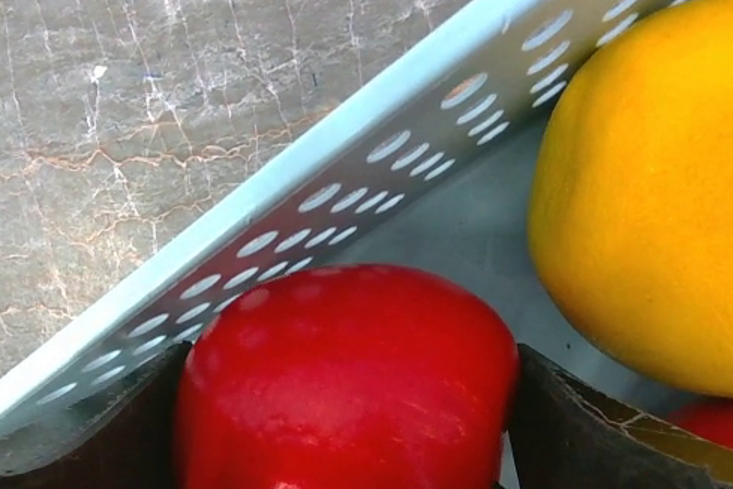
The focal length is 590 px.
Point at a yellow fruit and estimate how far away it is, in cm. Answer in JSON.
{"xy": [681, 224], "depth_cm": 9.5}
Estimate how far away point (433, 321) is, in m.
0.112
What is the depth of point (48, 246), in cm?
20.9
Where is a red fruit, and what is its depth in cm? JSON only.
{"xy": [345, 392], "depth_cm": 10.1}
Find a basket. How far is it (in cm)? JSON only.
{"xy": [457, 99], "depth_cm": 9.8}
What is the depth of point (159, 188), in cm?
19.2
